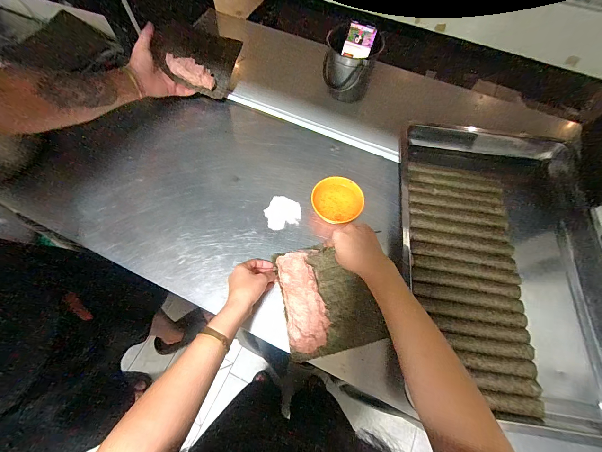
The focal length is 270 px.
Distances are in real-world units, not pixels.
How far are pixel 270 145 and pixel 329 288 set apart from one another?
36.9 cm

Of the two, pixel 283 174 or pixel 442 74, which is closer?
pixel 283 174

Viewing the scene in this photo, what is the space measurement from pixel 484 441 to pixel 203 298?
438 millimetres

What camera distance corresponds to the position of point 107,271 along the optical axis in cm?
61.7

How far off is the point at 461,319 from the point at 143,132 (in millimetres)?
784

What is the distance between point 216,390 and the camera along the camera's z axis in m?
1.159

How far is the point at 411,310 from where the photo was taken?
1.133 feet

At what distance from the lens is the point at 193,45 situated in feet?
2.215

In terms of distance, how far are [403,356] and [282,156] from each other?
489 mm

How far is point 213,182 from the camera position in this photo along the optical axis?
0.615 meters

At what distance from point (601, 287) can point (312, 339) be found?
0.546 m

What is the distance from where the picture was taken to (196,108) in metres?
0.698

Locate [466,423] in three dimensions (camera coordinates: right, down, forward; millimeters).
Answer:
(154, 184, 253)

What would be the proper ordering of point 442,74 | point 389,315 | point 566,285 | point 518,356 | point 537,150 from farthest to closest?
point 442,74, point 537,150, point 566,285, point 518,356, point 389,315

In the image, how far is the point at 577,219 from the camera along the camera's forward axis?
0.568m

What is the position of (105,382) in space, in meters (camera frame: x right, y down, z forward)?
(-0.449, 0.358, 0.625)

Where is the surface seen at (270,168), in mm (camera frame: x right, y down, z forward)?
(-70, -134, 636)

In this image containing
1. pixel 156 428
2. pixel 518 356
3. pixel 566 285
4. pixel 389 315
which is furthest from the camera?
pixel 566 285

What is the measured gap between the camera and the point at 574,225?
571 mm

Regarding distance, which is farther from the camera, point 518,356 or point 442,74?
point 442,74

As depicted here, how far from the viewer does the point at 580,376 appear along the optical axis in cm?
49.0

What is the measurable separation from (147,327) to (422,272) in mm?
728
